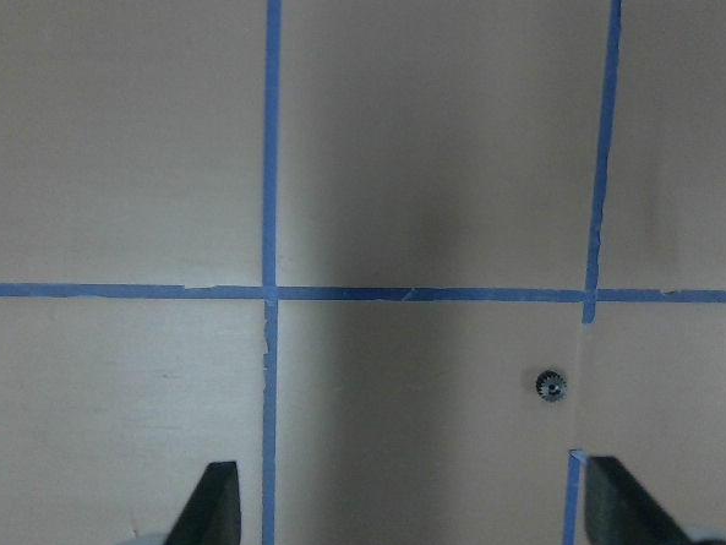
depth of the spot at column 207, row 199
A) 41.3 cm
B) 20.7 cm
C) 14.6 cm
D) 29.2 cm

A)

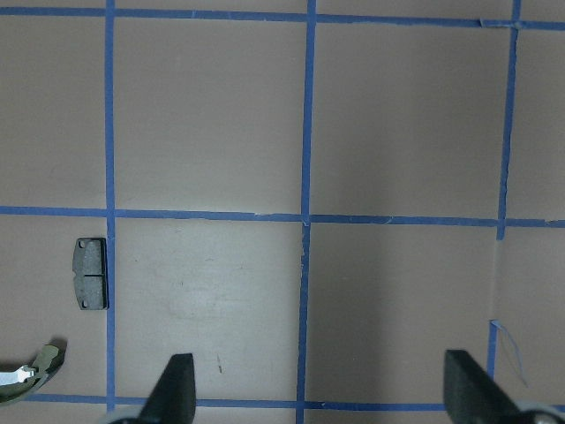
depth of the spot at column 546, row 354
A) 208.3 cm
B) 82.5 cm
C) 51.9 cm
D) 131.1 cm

C)

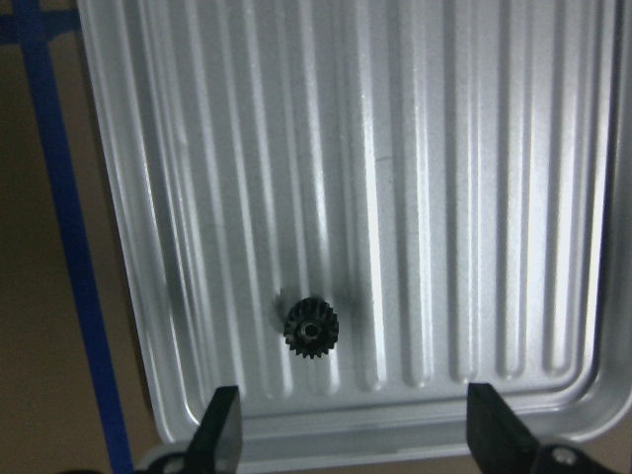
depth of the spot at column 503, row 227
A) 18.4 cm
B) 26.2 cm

A)

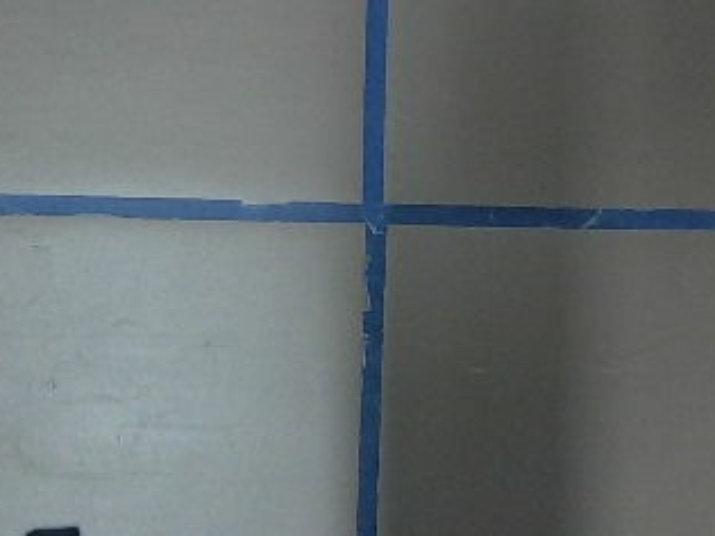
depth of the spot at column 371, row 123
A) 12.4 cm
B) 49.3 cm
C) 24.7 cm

B)

